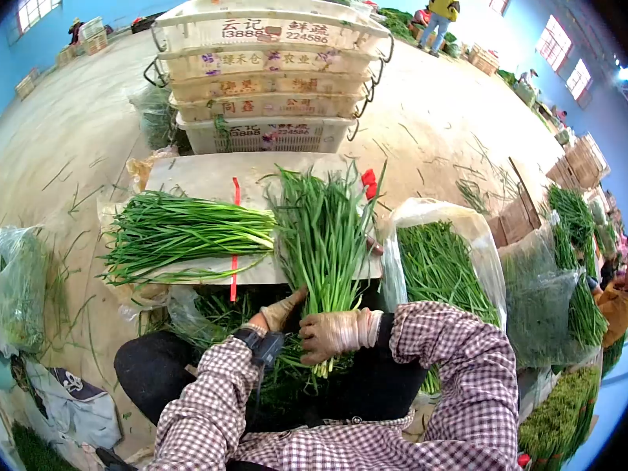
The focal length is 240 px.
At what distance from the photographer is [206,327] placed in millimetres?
578

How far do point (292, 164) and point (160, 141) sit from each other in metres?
0.76

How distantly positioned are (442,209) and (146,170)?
1042 mm

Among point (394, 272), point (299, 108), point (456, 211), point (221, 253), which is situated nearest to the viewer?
point (221, 253)

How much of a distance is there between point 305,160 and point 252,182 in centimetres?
19.0

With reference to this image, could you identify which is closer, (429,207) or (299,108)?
(429,207)

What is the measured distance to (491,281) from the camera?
25.90 inches

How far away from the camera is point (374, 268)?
2.007 feet

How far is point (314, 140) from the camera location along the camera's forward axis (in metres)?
0.91

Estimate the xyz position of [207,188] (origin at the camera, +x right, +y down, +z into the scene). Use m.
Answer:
(-0.301, -0.136, 0.630)

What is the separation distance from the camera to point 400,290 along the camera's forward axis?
586 millimetres

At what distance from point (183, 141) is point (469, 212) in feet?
4.15

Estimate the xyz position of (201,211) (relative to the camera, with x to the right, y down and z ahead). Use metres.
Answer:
(-0.277, -0.061, 0.547)

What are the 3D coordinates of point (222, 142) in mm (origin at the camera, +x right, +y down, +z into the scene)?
(-334, -349, 805)

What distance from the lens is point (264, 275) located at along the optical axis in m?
0.55

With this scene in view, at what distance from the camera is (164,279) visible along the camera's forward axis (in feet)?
1.67

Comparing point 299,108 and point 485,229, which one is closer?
point 485,229

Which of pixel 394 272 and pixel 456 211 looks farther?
pixel 456 211

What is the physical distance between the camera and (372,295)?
25.78 inches

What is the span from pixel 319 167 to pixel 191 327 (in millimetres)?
610

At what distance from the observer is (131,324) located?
0.67 meters

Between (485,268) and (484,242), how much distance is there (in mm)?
95

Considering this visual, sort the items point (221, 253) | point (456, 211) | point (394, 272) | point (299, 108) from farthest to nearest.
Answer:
point (299, 108) > point (456, 211) > point (394, 272) > point (221, 253)
